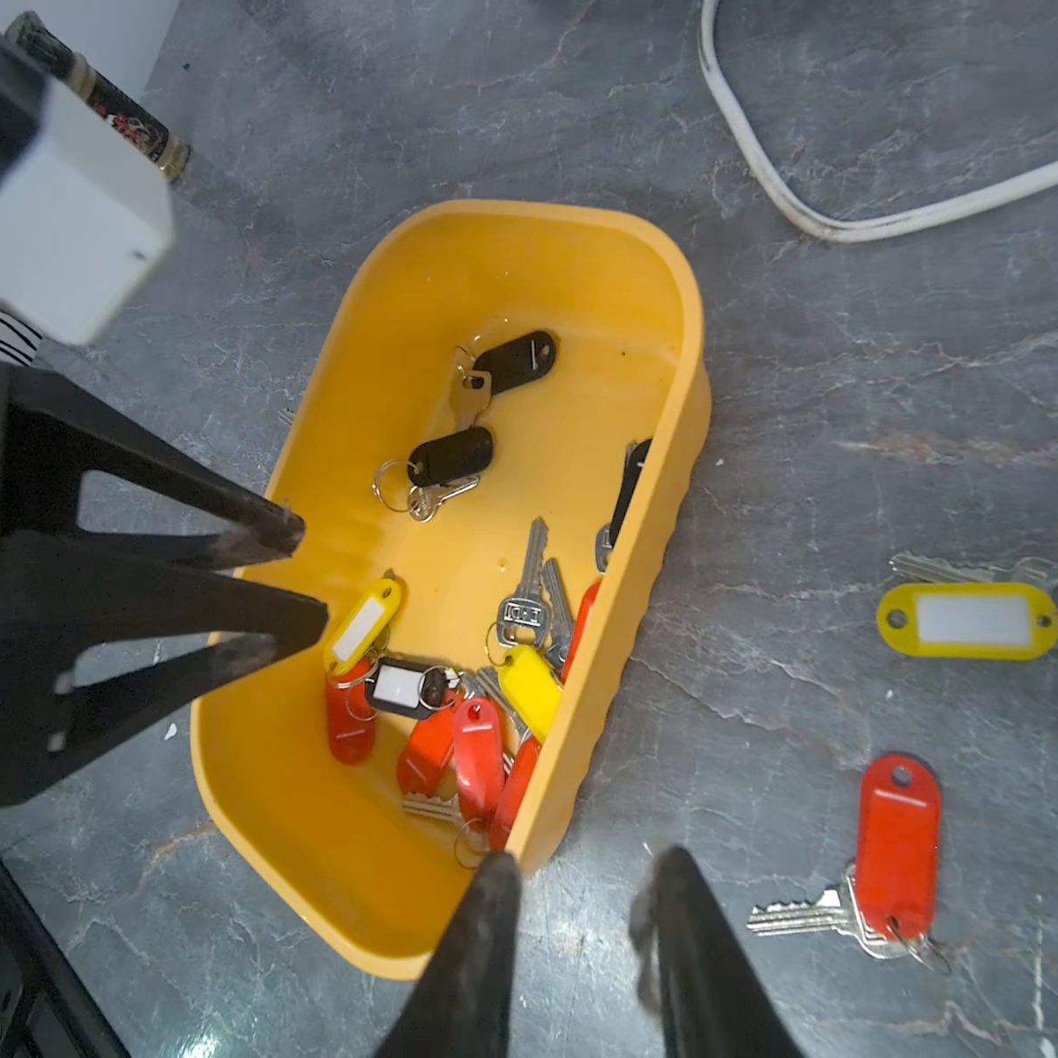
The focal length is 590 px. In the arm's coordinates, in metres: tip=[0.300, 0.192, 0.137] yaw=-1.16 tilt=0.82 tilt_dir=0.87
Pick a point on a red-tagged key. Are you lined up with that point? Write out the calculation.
Red-tagged key: pixel (898, 847)
Going straight down, the gripper lands at: (748, 768)
Offset right in the image ≈ 0.044 m
Offset up in the image ≈ -0.018 m
Image right, in the arm's axes = (cos(yaw), sin(yaw)) = (cos(-1.16), sin(-1.16)) = (0.399, -0.917)
Image up, in the arm's axes = (-sin(yaw), cos(yaw)) = (0.917, 0.399)
Move = offset right × image right + offset up × image up = 0.044 × (0.399, -0.917) + (-0.018) × (0.917, 0.399) = (0.001, -0.048) m
New position = tip + move = (0.300, 0.192) + (0.001, -0.048) = (0.301, 0.144) m
Length of the move = √(0.001² + (-0.048)²) = 0.048 m
Lined up (within 0.02 m)? 0.048 ≥ 0.02, so no
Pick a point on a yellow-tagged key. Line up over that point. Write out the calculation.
Yellow-tagged key: pixel (964, 621)
Going straight down, the gripper lands at: (748, 768)
Offset right in the image ≈ 0.071 m
Offset up in the image ≈ 0.045 m
Image right, in the arm's axes = (cos(yaw), sin(yaw)) = (cos(-1.16), sin(-1.16)) = (0.399, -0.917)
Image up, in the arm's axes = (-sin(yaw), cos(yaw)) = (0.917, 0.399)
Move = offset right × image right + offset up × image up = 0.071 × (0.399, -0.917) + 0.045 × (0.917, 0.399) = (0.070, -0.047) m
New position = tip + move = (0.300, 0.192) + (0.070, -0.047) = (0.370, 0.145) m
Length of the move = √(0.070² + (-0.047)²) = 0.084 m
Lined up before moving (within 0.02 m)? 0.084 ≥ 0.02, so no
